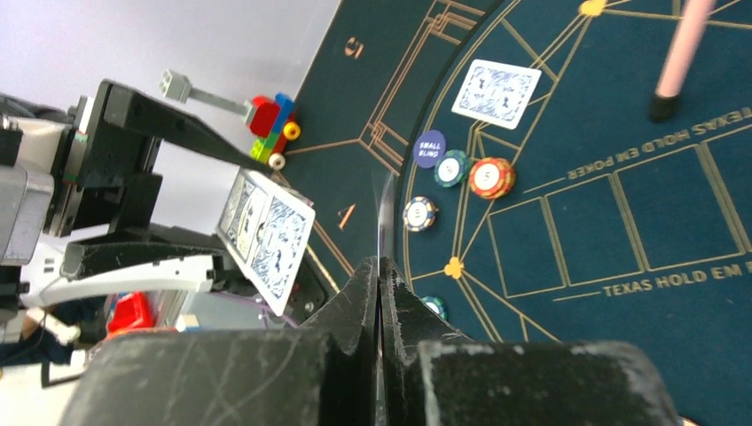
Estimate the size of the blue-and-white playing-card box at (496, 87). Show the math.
True size ~ 6.6 cm
Opposite edges: (486, 122), (504, 64)
Apparent size = sqrt((504 - 486)**2 + (122 - 64)**2) = 61 px
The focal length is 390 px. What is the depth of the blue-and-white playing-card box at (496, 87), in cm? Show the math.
Depth = focal length * true size / apparent size = 390 * 6.6 / 61 = 42.2 cm
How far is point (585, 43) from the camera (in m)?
0.37
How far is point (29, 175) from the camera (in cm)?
16.6
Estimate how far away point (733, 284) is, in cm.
27.4
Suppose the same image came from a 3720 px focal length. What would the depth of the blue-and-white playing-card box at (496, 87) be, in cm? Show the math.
Depth = focal length * true size / apparent size = 3720 * 6.6 / 61 = 402.5 cm
